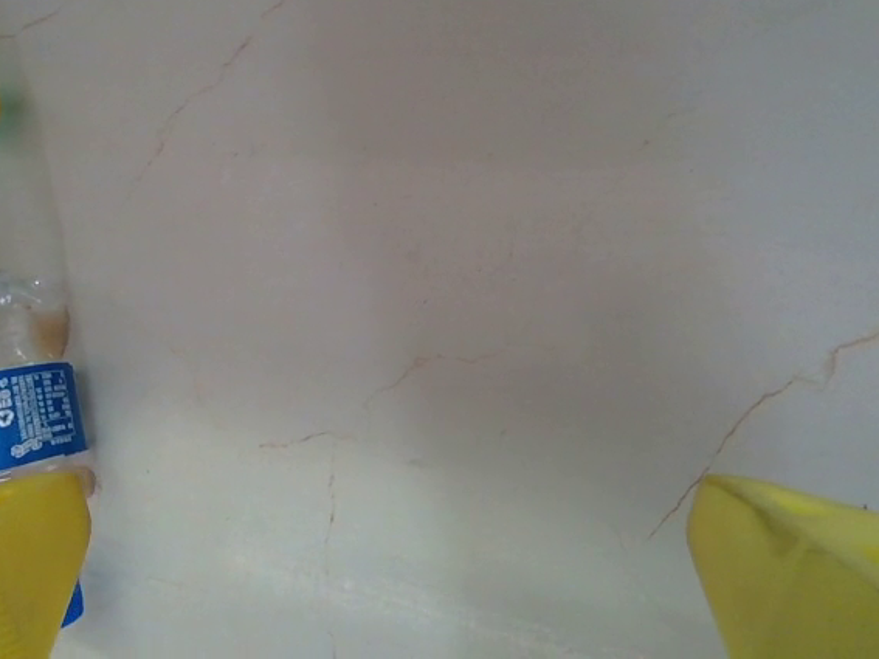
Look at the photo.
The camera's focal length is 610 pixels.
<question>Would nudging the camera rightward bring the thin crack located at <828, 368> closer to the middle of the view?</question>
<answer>yes</answer>
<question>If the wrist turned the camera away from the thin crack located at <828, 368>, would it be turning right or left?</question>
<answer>left</answer>
